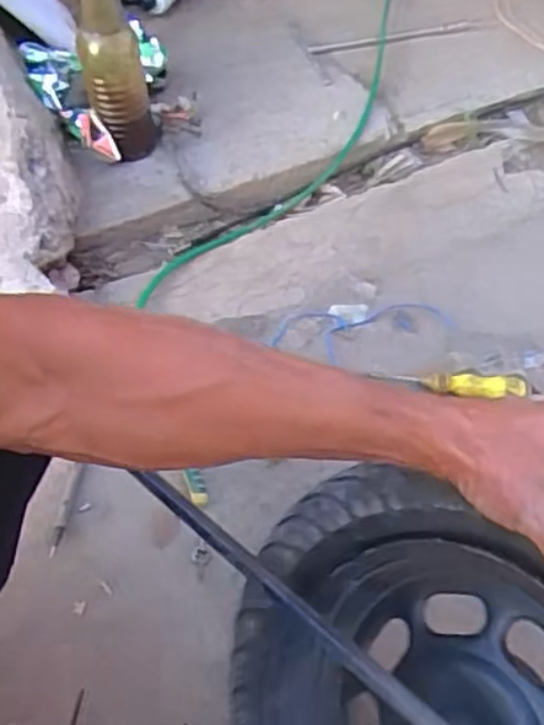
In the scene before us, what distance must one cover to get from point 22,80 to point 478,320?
2.222ft

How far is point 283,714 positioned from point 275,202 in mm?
687

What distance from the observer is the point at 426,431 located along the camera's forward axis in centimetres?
42.9

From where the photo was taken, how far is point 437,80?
118.6 cm

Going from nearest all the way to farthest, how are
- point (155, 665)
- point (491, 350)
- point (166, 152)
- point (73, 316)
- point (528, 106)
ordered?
point (73, 316)
point (155, 665)
point (491, 350)
point (166, 152)
point (528, 106)

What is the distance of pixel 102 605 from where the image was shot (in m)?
0.725

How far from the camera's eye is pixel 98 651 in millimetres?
698

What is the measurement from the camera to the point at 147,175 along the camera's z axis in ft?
3.448

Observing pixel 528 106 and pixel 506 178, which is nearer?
pixel 506 178

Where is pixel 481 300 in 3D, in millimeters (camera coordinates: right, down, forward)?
(257, -76, 930)

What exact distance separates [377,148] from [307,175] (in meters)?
0.121

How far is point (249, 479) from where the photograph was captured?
2.615 ft

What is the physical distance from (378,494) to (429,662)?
118 millimetres

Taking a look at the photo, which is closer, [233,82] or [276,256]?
[276,256]

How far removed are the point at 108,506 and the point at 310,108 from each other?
67.6 centimetres

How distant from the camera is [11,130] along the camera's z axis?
0.933m

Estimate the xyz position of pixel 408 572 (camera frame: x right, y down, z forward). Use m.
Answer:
(0.095, 0.146, 0.529)

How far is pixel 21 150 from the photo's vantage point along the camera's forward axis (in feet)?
3.033

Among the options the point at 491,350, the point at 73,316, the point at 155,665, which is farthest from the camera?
the point at 491,350

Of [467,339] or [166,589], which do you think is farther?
[467,339]

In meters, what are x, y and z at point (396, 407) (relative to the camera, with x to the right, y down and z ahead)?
(0.070, 0.025, 0.432)

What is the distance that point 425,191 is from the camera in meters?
1.066

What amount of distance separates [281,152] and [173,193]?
16.9 cm
